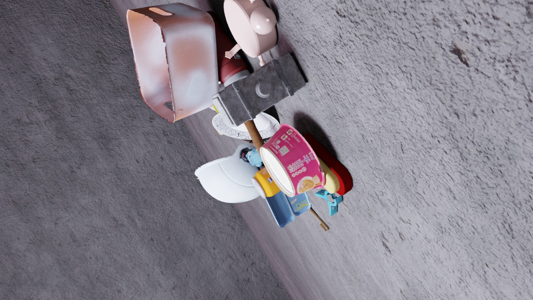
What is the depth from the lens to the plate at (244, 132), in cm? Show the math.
Edges: (213, 127), (280, 125)
True size parallel to the image plane ≈ 18.6 cm
Size in pixels = √((280 - 213)² + (127 - 125)²) = 67 px
Focal length ≈ 380 px
Depth = focal length × true size / size in pixels = 380 × 18.6 / 67 = 105.5 cm
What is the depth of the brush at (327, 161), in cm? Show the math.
Edges: (309, 133), (345, 194)
True size parallel to the image plane ≈ 16.5 cm
Size in pixels = √((345 - 309)² + (194 - 133)²) = 71 px
Depth = focal length × true size / size in pixels = 380 × 16.5 / 71 = 88.3 cm
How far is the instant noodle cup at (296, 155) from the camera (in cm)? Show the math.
Edges: (281, 124), (322, 187)
True size parallel to the image plane ≈ 17.5 cm
Size in pixels = √((322 - 281)² + (187 - 124)²) = 75 px
Depth = focal length × true size / size in pixels = 380 × 17.5 / 75 = 88.7 cm
